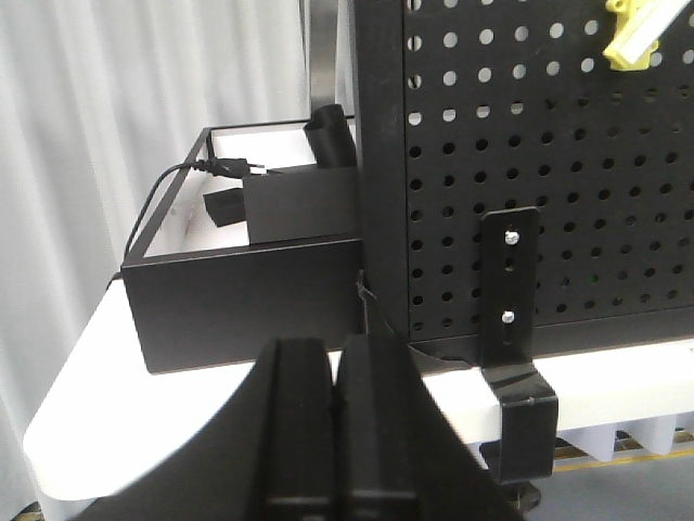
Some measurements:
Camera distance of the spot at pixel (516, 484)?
Estimated at 30.9cm.
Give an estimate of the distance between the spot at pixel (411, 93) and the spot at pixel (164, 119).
About 83.2cm, straight-line.
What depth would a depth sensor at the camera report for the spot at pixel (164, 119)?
Looks like 98.4cm.
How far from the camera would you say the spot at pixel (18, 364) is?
Depth: 109.1cm.
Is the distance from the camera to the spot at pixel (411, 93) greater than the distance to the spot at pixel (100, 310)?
No
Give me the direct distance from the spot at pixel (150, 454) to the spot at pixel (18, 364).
About 99.4cm apart.
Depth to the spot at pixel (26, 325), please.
It's 107.0cm away.
